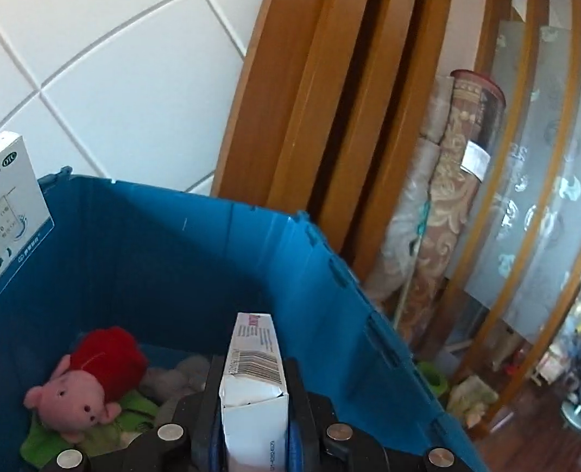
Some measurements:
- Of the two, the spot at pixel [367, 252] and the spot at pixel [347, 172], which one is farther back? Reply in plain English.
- The spot at pixel [367, 252], I'd say.
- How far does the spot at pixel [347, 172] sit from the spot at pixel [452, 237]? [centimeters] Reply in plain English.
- Around 44.1 centimeters.
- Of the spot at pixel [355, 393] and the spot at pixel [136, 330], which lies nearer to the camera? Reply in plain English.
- The spot at pixel [355, 393], it seems.
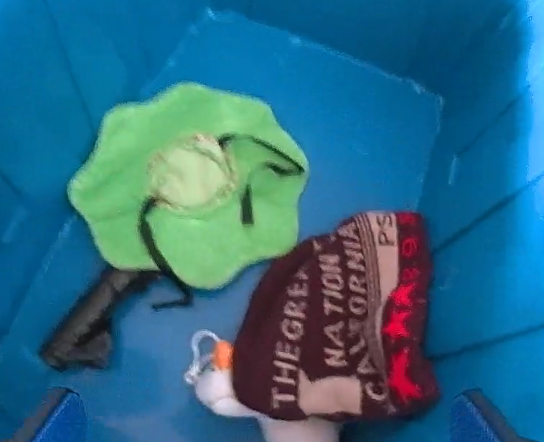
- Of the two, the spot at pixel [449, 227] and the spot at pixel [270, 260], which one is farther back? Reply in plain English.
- The spot at pixel [270, 260], I'd say.
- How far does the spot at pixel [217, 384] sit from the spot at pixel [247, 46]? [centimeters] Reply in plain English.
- Around 36.0 centimeters.
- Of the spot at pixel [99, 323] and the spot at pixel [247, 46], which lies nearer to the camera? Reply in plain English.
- The spot at pixel [99, 323], it seems.
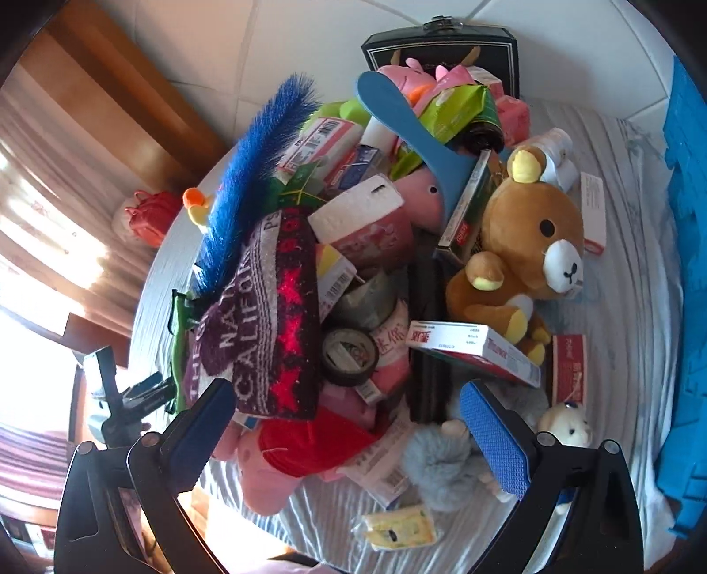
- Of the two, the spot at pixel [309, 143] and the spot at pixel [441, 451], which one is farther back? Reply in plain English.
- The spot at pixel [309, 143], I'd say.
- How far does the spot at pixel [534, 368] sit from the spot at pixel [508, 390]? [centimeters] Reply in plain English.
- Around 2.8 centimeters.
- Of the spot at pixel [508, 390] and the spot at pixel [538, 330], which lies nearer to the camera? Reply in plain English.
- The spot at pixel [508, 390], it seems.
